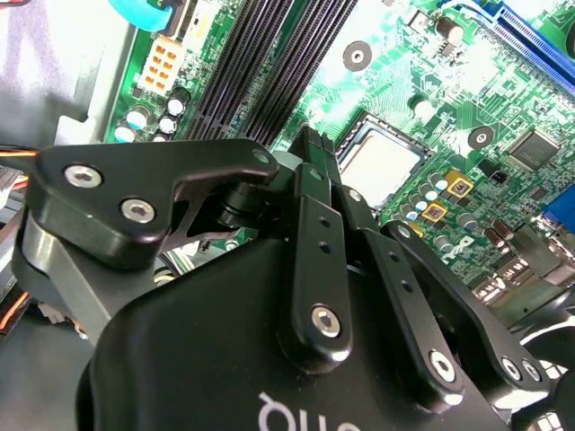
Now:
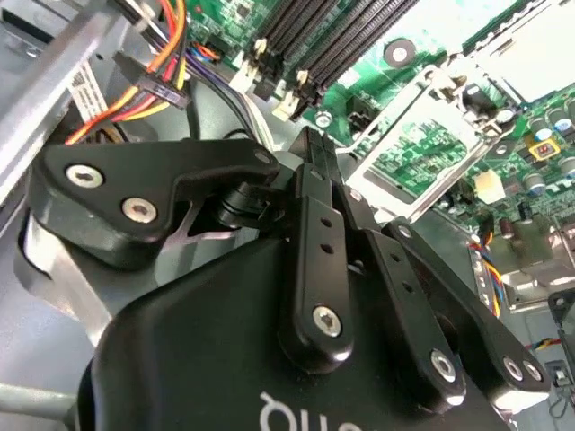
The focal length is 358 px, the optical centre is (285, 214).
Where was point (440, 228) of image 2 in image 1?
hidden
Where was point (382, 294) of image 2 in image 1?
on the gripper
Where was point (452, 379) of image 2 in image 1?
on the gripper
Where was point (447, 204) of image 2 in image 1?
hidden
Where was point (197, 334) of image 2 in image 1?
on the gripper
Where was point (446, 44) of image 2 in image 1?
hidden
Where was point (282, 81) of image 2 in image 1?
hidden
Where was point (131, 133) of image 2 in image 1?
hidden
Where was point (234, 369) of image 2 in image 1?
on the gripper
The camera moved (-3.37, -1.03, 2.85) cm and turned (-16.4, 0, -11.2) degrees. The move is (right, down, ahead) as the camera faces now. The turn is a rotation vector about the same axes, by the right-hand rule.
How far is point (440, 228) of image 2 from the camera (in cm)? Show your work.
Same point in image 1: hidden, so can't triangulate
Depth by eye ~ 22.9 cm
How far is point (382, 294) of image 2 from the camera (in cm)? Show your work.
Same point in image 1: it moves with the camera, so can't triangulate
Depth by eye ~ 8.9 cm
